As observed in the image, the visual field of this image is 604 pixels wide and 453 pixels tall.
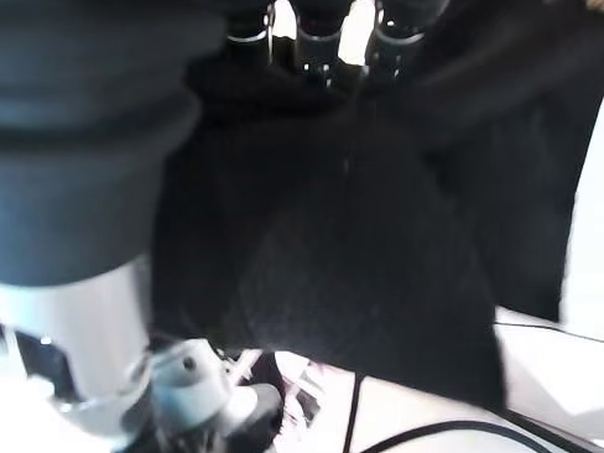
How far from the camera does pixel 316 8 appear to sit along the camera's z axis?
0.270ft

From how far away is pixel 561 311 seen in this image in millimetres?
195

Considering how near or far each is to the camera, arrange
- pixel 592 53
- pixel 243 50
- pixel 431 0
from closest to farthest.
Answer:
pixel 431 0
pixel 243 50
pixel 592 53

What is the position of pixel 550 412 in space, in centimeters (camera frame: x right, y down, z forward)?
(12.0, 9.1, 20.7)

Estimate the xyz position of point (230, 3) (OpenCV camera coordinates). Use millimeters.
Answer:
(-13, -42, 73)

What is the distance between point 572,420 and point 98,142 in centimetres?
24.1

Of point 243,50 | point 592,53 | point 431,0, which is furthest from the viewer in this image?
point 592,53

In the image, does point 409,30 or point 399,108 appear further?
point 399,108

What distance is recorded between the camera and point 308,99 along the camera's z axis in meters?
0.123

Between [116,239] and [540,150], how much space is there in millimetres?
164

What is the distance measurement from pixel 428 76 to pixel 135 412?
6.04 inches

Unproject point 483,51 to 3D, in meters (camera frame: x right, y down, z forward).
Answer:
(0.064, -0.062, 0.147)

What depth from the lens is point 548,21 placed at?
0.150 m

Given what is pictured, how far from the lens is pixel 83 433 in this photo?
0.396ft

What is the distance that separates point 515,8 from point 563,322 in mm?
139

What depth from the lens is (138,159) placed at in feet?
0.210

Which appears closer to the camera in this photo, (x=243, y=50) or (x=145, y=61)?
(x=145, y=61)

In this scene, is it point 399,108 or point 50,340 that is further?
point 399,108

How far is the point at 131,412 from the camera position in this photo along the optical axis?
0.124 metres

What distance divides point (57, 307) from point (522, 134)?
17.1 centimetres

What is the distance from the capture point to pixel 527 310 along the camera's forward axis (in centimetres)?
19.8

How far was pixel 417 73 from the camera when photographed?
14.4 centimetres

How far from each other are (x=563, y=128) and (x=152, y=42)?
169 millimetres
